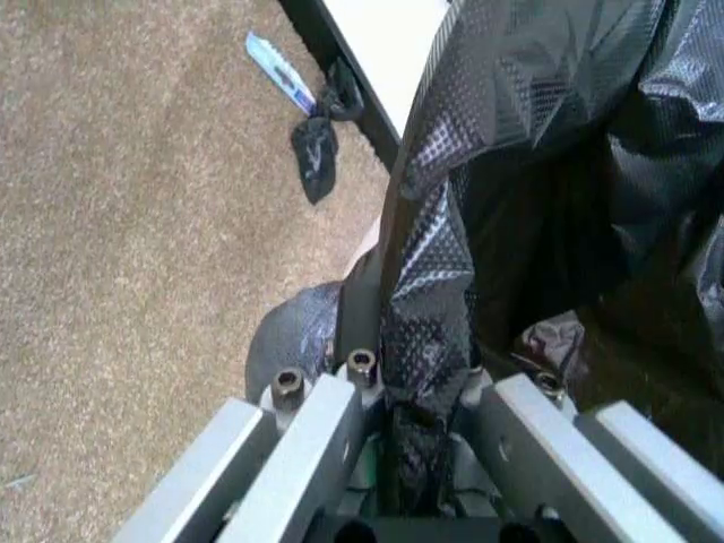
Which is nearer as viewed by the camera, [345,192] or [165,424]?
[165,424]

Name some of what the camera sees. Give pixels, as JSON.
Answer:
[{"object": "garbage bag", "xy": [421, 372]}]

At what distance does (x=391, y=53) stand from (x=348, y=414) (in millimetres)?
415

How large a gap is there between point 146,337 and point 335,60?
32.4 centimetres

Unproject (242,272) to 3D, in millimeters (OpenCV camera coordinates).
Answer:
(-130, -3, 409)

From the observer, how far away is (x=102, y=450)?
0.309 meters

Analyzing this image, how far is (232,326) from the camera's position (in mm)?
401

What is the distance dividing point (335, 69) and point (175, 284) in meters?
0.274

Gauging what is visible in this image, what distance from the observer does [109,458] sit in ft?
1.026

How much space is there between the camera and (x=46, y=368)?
0.919 feet

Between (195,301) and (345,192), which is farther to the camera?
(345,192)

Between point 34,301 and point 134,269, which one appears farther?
point 134,269

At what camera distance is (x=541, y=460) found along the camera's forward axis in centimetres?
6.8

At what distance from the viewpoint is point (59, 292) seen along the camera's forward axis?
0.285 meters

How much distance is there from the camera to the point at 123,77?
1.029 feet

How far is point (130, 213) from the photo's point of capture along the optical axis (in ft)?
1.054

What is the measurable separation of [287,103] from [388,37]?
0.132m

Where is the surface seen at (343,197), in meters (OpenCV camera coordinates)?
(-0.023, -0.083, 0.523)
